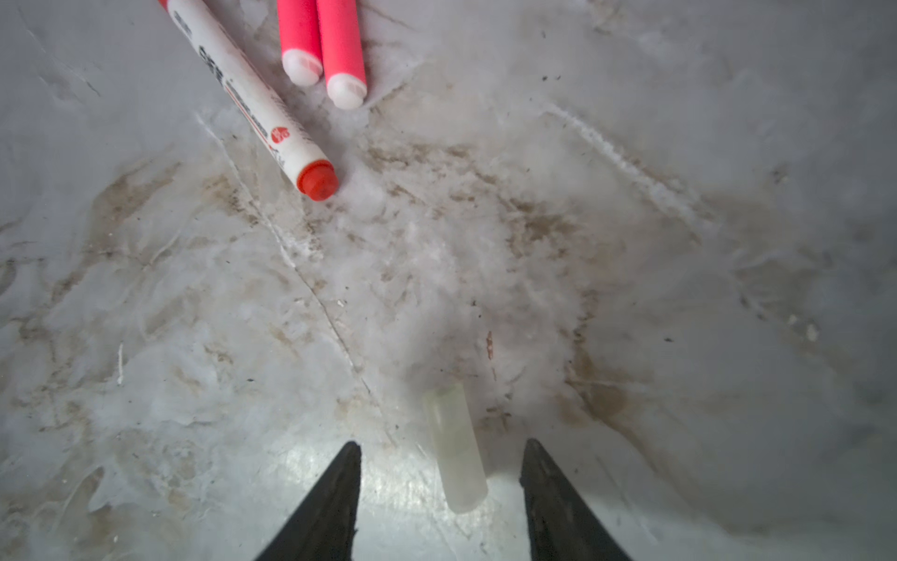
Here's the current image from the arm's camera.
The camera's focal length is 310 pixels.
width of the pen cap?
-> 1.7cm.
Work out how far the pen cap is from the camera's viewpoint.
A) 68.2cm
B) 37.9cm
C) 11.7cm
D) 21.1cm
-> C) 11.7cm
Guess how far the table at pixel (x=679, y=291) is from the lens.
A) 6.9cm
B) 10.4cm
C) 4.6cm
D) 15.6cm
-> B) 10.4cm
